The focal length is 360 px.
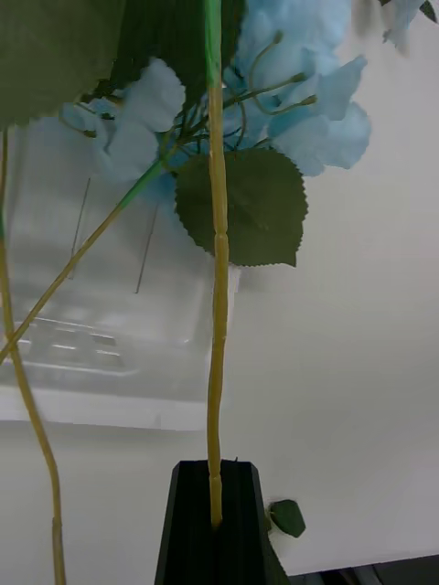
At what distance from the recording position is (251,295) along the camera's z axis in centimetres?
32.7

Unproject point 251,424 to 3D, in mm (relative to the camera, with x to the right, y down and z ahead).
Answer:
(32, 124, 337)

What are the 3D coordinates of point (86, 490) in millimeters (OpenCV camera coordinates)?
(-103, 156, 280)

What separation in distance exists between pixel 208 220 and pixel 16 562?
0.950 ft

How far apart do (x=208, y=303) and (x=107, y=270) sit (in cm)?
8.2

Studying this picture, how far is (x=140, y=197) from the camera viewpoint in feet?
0.89

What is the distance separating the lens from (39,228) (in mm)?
245

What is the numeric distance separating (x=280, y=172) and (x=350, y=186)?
0.534 feet

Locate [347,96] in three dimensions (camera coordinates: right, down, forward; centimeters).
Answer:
(7.0, -10.6, 19.1)

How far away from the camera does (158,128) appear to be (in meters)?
0.19

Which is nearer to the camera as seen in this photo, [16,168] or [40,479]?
[16,168]

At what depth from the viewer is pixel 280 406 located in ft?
1.14

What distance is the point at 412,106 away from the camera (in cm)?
39.0

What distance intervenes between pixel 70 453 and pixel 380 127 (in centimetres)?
42.3

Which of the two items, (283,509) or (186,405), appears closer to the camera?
(186,405)

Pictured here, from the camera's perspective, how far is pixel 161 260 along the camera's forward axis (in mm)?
281

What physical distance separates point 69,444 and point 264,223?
222mm

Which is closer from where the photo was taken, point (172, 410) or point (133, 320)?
point (172, 410)

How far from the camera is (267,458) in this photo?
0.35 m

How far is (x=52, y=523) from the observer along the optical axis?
10.71 inches

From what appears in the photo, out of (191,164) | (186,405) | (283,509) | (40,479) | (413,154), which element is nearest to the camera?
(186,405)

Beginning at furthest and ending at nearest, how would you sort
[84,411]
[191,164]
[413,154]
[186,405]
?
[413,154] → [191,164] → [186,405] → [84,411]

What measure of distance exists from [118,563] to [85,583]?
0.089 feet
